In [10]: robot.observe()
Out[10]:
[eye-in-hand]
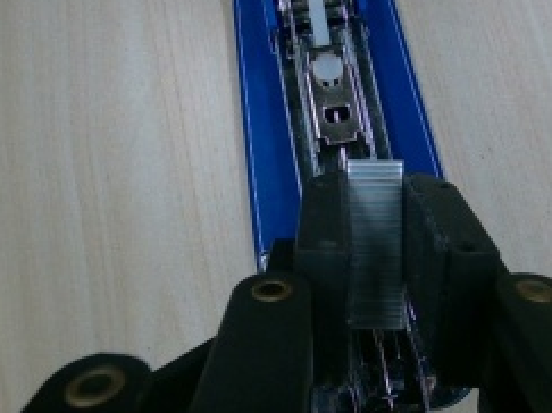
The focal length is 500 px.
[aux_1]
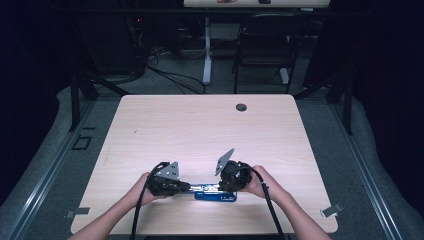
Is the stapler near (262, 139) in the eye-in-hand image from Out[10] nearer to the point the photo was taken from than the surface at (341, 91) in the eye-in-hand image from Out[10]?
No.
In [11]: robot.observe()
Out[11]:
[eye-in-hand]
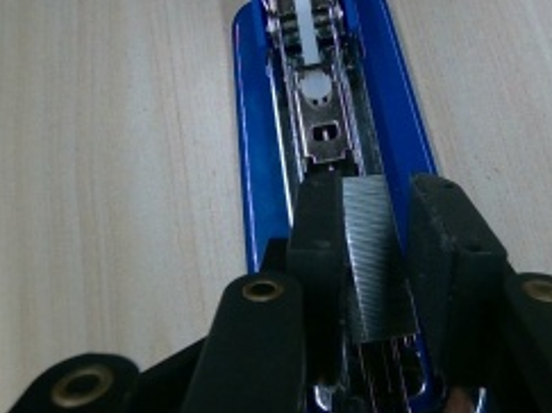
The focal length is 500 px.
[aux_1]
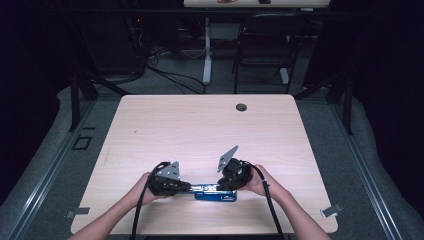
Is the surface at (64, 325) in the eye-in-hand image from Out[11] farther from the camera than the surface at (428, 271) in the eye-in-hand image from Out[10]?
Yes.
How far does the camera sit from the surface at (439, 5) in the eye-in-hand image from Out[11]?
5.9in.
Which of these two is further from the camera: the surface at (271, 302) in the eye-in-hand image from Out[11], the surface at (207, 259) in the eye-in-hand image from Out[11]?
The surface at (207, 259) in the eye-in-hand image from Out[11].
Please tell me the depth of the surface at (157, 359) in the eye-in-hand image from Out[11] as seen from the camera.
5.8in.
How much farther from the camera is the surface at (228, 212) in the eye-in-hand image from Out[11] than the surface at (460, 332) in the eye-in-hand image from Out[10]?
3.0in.
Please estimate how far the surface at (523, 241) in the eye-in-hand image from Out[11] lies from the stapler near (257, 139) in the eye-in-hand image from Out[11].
3.2in.
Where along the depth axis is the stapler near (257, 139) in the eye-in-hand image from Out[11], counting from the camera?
5.6in.
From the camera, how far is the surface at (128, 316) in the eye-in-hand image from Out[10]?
6.0in.
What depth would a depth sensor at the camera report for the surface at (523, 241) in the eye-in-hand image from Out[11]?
5.2in.
